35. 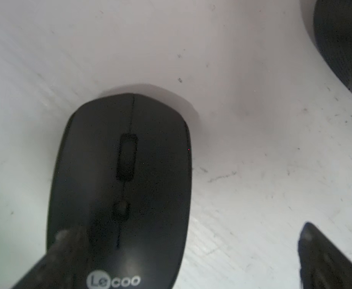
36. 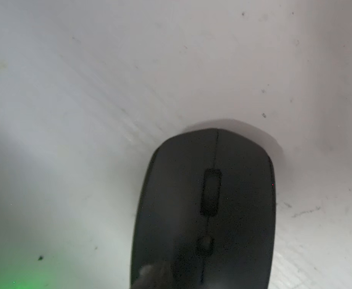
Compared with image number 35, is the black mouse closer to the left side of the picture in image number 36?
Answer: no
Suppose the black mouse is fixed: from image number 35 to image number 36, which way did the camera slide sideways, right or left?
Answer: left
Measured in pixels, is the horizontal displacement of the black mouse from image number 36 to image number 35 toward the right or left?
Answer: left
